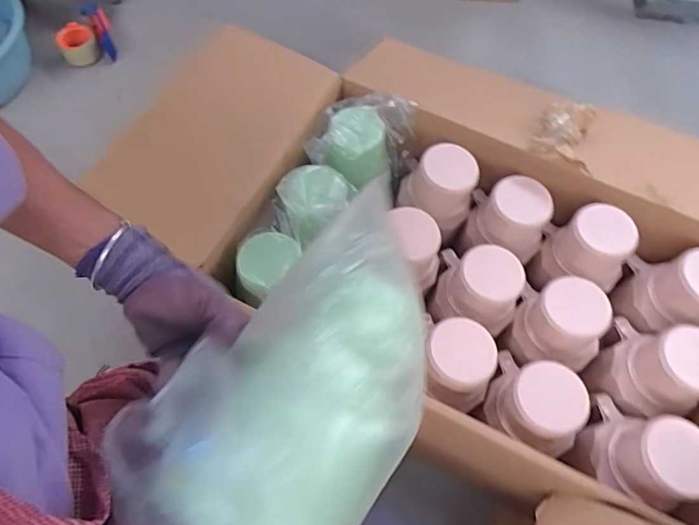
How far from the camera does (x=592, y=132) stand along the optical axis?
0.88m

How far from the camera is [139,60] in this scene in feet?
3.95

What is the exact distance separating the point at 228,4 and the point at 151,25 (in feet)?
1.46

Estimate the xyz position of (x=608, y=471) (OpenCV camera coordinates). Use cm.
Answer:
(33.4, 27.0, 63.4)

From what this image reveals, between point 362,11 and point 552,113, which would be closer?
point 552,113

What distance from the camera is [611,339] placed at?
0.81 metres

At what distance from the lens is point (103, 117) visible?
3.958 ft

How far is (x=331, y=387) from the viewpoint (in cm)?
32.8

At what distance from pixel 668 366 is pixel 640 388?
5.2 cm

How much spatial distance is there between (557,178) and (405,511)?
23.62 inches

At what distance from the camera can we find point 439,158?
774mm

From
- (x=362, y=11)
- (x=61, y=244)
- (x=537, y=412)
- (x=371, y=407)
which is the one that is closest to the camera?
(x=371, y=407)

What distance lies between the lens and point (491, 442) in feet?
1.93

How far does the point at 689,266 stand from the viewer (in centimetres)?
69.9

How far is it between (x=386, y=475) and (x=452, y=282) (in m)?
0.45

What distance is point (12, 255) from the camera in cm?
90.1

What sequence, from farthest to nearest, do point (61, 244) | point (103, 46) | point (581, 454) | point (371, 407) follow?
1. point (103, 46)
2. point (581, 454)
3. point (61, 244)
4. point (371, 407)

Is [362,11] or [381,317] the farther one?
[362,11]

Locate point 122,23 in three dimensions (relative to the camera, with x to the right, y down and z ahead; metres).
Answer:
(-0.572, -0.601, 1.239)

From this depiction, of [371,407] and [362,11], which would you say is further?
[362,11]

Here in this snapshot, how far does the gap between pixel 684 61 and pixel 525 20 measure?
404 millimetres

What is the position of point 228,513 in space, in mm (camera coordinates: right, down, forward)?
(-68, 141, 277)

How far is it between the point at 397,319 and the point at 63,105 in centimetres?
118.0
